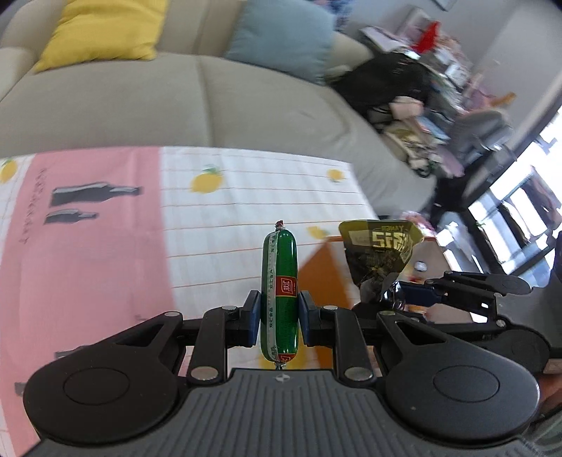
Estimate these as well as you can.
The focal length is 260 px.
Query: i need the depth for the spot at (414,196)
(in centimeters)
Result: about 105.5 centimeters
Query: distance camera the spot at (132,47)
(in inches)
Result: about 22.6 inches
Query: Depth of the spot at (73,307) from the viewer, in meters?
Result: about 0.252 meters
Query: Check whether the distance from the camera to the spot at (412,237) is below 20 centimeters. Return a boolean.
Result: true
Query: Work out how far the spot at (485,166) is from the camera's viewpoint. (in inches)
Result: about 40.0 inches
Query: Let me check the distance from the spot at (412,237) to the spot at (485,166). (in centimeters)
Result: about 133.9 centimeters
